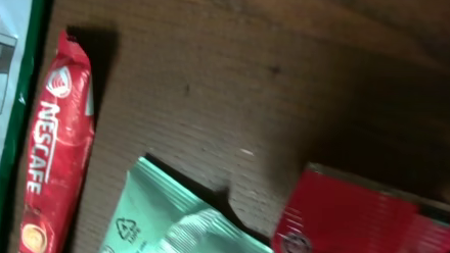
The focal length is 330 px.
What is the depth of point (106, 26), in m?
0.154
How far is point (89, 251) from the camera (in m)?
0.176
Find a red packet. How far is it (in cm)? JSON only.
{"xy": [62, 121], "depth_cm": 15.7}
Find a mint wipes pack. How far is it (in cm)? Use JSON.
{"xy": [170, 233], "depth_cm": 13.8}
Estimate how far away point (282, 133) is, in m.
0.137
